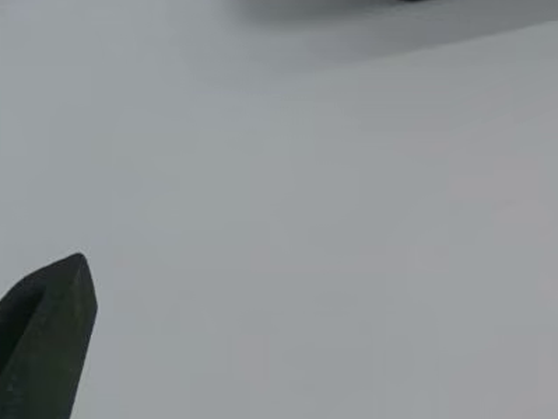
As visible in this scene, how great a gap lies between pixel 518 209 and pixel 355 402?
103mm

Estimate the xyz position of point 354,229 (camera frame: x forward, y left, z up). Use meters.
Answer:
(0.349, -0.030, -0.008)

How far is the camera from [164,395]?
30.6cm

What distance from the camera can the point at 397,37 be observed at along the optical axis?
456mm

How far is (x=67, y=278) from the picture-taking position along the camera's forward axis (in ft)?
0.385

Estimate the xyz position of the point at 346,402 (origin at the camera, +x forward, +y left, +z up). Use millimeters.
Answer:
(282, -22, -61)

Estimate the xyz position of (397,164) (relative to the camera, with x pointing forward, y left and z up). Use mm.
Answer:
(373, -50, 18)

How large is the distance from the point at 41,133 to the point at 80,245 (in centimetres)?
10.6

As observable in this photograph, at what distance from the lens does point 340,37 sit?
47.2cm

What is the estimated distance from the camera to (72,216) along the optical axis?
1.337ft

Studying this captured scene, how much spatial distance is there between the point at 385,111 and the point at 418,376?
0.158 metres

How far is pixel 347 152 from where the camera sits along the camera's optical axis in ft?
1.279

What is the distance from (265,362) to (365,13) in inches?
9.45

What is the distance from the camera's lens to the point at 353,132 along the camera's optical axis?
0.400m

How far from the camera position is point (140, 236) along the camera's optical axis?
383 mm

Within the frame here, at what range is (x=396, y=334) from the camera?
29.9 cm
